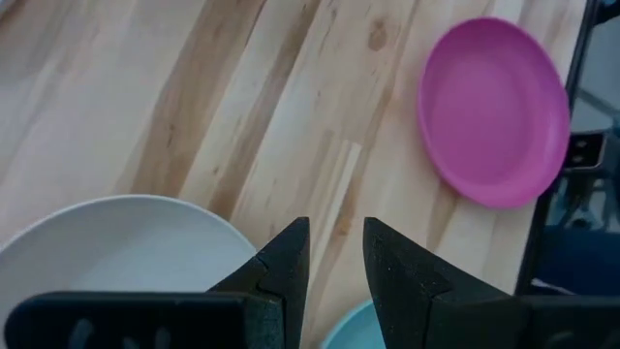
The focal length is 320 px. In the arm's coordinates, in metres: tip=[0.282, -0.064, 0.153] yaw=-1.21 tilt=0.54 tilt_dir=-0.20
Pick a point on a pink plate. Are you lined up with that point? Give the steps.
Pink plate: at (494, 112)
Spot straight below the gripper: (265, 219)
Error right in the picture ≈ 0.252 m
Error up in the picture ≈ 0.115 m
Picture right, in the arm's axes = (cos(yaw), sin(yaw)) = (cos(-1.21), sin(-1.21)) = (0.353, -0.936)
Picture up, in the arm's axes = (-sin(yaw), cos(yaw)) = (0.936, 0.353)
Move = error right × picture right + error up × picture up = 0.252 × (0.353, -0.936) + 0.115 × (0.936, 0.353) = (0.197, -0.195) m
Goal = tip + move = (0.282, -0.064) + (0.197, -0.195) = (0.479, -0.259) m
Distance to move = √(0.197² + (-0.195)²) = 0.277 m
Lined up (within 0.02 m)? 0.277 ≥ 0.02, so no
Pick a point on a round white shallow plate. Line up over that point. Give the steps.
Round white shallow plate: at (132, 242)
Spot straight below the gripper: (265, 219)
Error right in the picture ≈ -0.101 m
Error up in the picture ≈ -0.018 m
Picture right, in the arm's axes = (cos(yaw), sin(yaw)) = (cos(-1.21), sin(-1.21)) = (0.353, -0.936)
Picture up, in the arm's axes = (-sin(yaw), cos(yaw)) = (0.936, 0.353)
Move = error right × picture right + error up × picture up = -0.101 × (0.353, -0.936) + (-0.018) × (0.936, 0.353) = (-0.053, 0.088) m
Goal = tip + move = (0.282, -0.064) + (-0.053, 0.088) = (0.229, 0.024) m
Distance to move = √((-0.053)² + 0.088²) = 0.103 m
Lined up to begin with (within 0.02 m)? 0.103 ≥ 0.02, so no
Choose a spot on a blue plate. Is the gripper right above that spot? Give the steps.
Blue plate: at (356, 333)
Spot straight below the gripper: (265, 219)
Error right in the picture ≈ 0.082 m
Error up in the picture ≈ -0.103 m
Picture right, in the arm's axes = (cos(yaw), sin(yaw)) = (cos(-1.21), sin(-1.21)) = (0.353, -0.936)
Picture up, in the arm's axes = (-sin(yaw), cos(yaw)) = (0.936, 0.353)
Move = error right × picture right + error up × picture up = 0.082 × (0.353, -0.936) + (-0.103) × (0.936, 0.353) = (-0.067, -0.113) m
Goal = tip + move = (0.282, -0.064) + (-0.067, -0.113) = (0.215, -0.177) m
Distance to move = √((-0.067)² + (-0.113)²) = 0.131 m
Lined up (within 0.02 m)? 0.131 ≥ 0.02, so no
